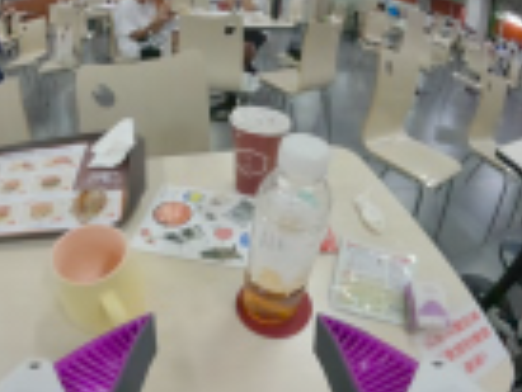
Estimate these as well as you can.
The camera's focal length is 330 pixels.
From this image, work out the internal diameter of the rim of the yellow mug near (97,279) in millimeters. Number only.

79

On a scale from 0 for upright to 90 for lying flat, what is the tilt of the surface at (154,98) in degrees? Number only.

15

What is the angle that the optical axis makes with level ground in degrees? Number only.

38

